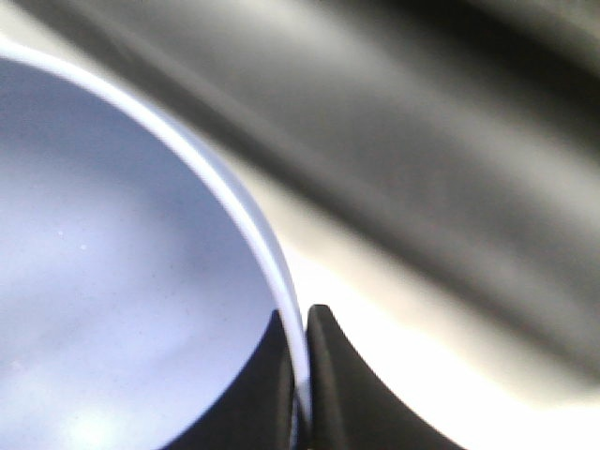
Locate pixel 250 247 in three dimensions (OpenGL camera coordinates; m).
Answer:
(-0.018, -0.011, -0.157)

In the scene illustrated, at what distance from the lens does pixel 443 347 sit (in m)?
0.30

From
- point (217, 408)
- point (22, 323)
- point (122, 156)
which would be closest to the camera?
point (217, 408)

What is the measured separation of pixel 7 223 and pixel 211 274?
7.2 cm

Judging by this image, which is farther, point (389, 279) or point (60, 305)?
point (389, 279)

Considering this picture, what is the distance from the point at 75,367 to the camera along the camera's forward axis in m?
0.18

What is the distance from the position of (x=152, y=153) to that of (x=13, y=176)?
5.2 centimetres

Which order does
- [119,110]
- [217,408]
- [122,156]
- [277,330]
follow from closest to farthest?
[217,408]
[277,330]
[119,110]
[122,156]

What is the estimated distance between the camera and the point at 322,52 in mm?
231

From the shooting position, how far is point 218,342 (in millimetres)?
162

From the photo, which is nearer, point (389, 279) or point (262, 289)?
point (262, 289)

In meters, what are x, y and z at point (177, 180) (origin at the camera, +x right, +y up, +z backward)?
(-0.040, 0.011, -0.146)

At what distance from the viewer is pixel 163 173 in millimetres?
146

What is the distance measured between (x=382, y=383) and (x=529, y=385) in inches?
10.58

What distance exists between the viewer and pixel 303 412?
9.0 centimetres

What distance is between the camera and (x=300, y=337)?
9.7 centimetres

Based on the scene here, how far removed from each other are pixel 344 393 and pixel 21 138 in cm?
12.5

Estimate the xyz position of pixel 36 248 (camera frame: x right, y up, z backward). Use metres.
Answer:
(-0.096, -0.012, -0.166)

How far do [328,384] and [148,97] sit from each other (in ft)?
0.82

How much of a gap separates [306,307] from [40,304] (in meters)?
0.18

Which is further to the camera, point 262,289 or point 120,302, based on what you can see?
point 120,302

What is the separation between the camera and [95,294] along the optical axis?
174 mm

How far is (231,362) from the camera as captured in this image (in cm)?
15.8
